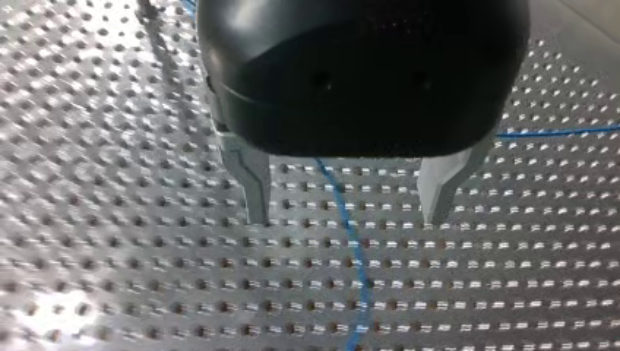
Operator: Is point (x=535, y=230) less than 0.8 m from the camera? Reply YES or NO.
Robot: YES.
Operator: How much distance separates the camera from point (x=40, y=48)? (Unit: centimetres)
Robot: 33.8 cm.
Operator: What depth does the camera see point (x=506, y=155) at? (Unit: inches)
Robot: 14.2 in.
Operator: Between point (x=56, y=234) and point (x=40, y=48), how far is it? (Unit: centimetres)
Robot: 15.2 cm.
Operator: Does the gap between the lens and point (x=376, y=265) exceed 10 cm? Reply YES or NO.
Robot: YES.
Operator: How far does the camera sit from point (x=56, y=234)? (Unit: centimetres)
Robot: 28.6 cm.
